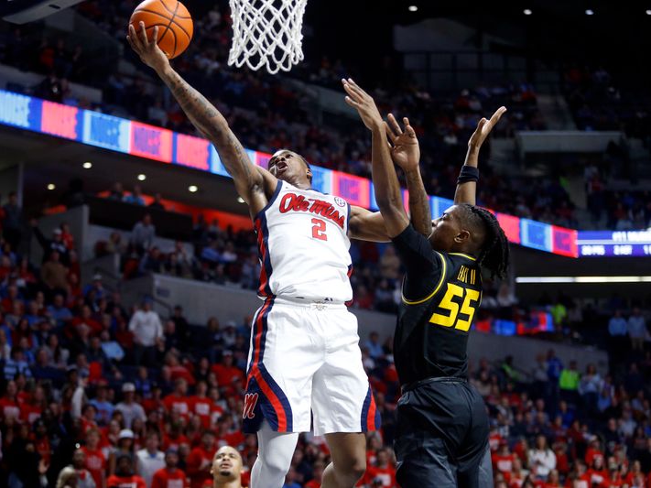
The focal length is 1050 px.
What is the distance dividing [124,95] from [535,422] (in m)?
9.76

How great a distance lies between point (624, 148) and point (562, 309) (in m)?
5.96

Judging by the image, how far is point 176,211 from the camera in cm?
2122

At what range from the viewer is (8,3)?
8.35 metres

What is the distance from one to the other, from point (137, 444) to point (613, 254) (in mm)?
15048

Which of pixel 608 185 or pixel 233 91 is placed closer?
pixel 233 91

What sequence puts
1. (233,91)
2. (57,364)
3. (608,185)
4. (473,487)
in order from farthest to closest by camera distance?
1. (608,185)
2. (233,91)
3. (57,364)
4. (473,487)

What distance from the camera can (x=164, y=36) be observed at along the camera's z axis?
553 cm

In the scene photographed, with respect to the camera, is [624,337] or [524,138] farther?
[524,138]

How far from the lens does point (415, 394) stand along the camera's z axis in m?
4.70

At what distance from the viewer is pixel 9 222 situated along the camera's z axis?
17.2 meters

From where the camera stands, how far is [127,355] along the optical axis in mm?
14927

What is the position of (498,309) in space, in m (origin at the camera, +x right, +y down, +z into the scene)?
(3.92, 1.49, 23.71)

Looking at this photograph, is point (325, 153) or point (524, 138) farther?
point (524, 138)

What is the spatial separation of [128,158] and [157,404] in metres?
8.07

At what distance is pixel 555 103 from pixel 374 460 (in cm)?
2052

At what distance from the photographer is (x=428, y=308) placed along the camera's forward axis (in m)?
4.74

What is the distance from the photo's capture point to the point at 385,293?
71.7 feet

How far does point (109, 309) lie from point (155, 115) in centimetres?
557

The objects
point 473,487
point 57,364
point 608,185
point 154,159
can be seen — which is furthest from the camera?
point 608,185

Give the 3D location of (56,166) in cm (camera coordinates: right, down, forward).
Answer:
(-532, -154, 2076)

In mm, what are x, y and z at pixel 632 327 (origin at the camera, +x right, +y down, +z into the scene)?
(7136, 1939, 24320)

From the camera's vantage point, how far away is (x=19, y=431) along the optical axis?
35.3 ft
